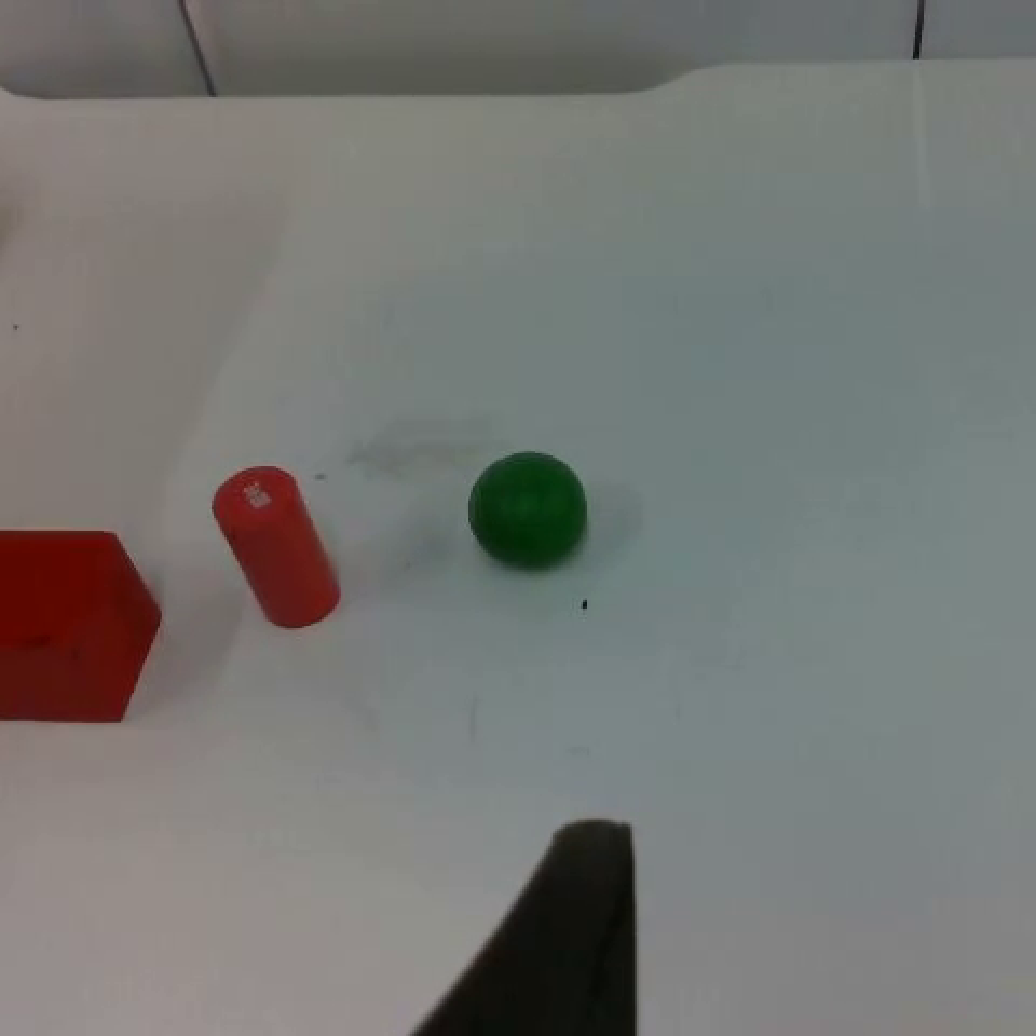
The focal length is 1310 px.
**Question:** Edge to edge, how wide is the red cylinder at pixel (262, 512)? Give it in m.
**Answer:** Approx. 0.027 m.

**Question:** Planning a pinch grasp on the green ball at pixel (525, 497): how wide is it? Give it in m.
**Answer:** Approx. 0.043 m.

**Question:** I'd like the distance from the camera to the red cylinder at pixel (262, 512). Give it in m.
**Answer:** Approx. 0.443 m.

**Question:** Tell me how long the red cylinder at pixel (262, 512) is, end to end. Give it in m.
**Answer:** Approx. 0.062 m.

**Question:** Could you estimate how far the red cube at pixel (78, 614) is from the camera? Give it in m.
**Answer:** Approx. 0.432 m.

